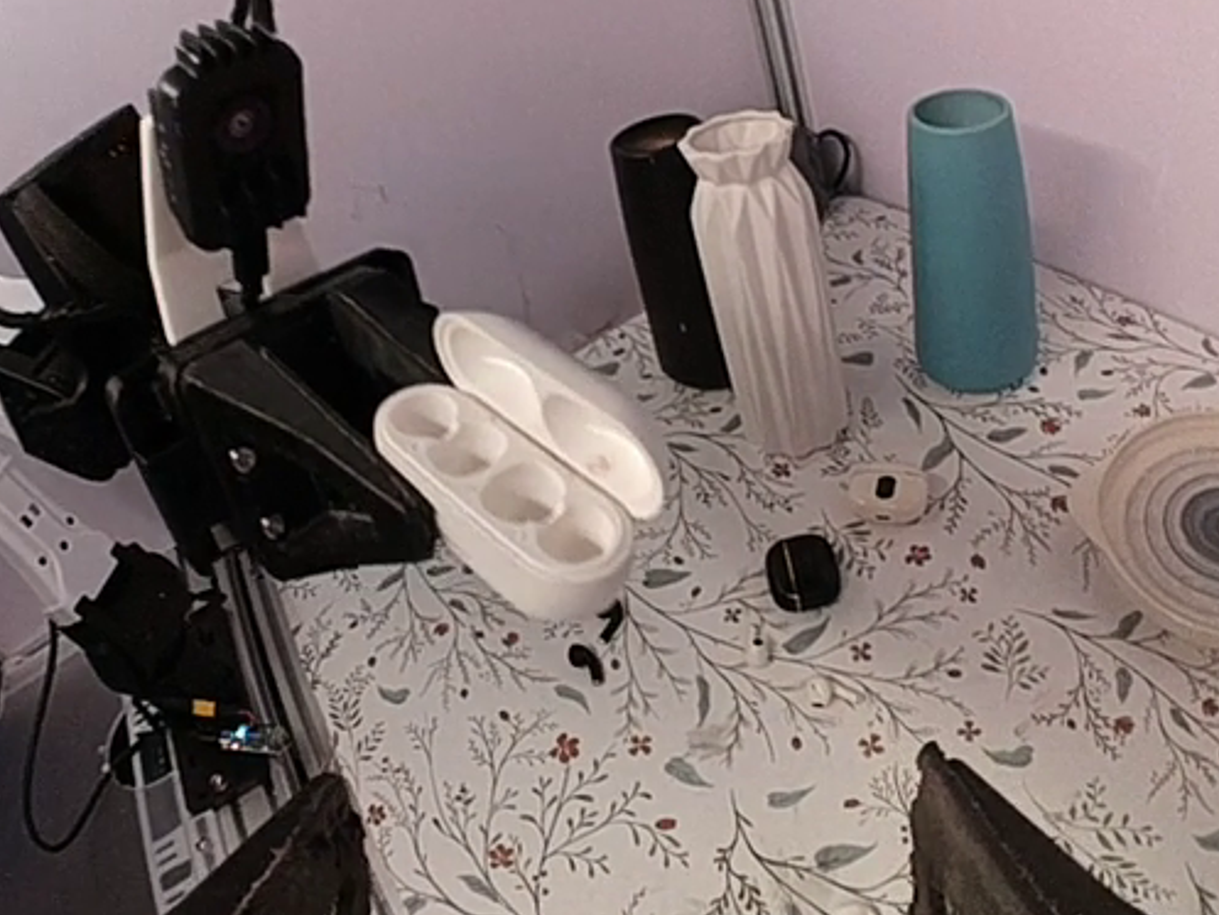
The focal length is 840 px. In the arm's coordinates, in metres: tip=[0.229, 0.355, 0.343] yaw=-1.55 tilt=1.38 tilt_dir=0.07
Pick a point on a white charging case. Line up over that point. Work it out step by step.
White charging case: pixel (533, 459)
Where the gripper would land: below the image
Error right in the image ≈ -0.020 m
Error up in the image ≈ 0.078 m
Image right, in the arm's axes = (cos(yaw), sin(yaw)) = (cos(-1.55), sin(-1.55)) = (0.021, -1.000)
Image up, in the arm's axes = (-sin(yaw), cos(yaw)) = (1.000, 0.021)
Move = error right · image right + error up · image up = -0.020 · (0.021, -1.000) + 0.078 · (1.000, 0.021) = (0.078, 0.022) m
Goal = tip + move = (0.229, 0.355) + (0.078, 0.022) = (0.307, 0.377) m
Distance to move = √(0.078² + 0.022²) = 0.081 m
Lined up before the move (within 0.02 m)? 0.081 ≥ 0.02, so no
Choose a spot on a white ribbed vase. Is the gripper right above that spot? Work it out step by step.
White ribbed vase: pixel (756, 226)
Where the gripper would land: below the image
Error right in the image ≈ 0.044 m
Error up in the image ≈ 0.408 m
Image right, in the arm's axes = (cos(yaw), sin(yaw)) = (cos(-1.55), sin(-1.55)) = (0.021, -1.000)
Image up, in the arm's axes = (-sin(yaw), cos(yaw)) = (1.000, 0.021)
Move = error right · image right + error up · image up = 0.044 · (0.021, -1.000) + 0.408 · (1.000, 0.021) = (0.409, -0.035) m
Goal = tip + move = (0.229, 0.355) + (0.409, -0.035) = (0.638, 0.320) m
Distance to move = √(0.409² + (-0.035)²) = 0.410 m
Lined up (within 0.02 m)? 0.410 ≥ 0.02, so no
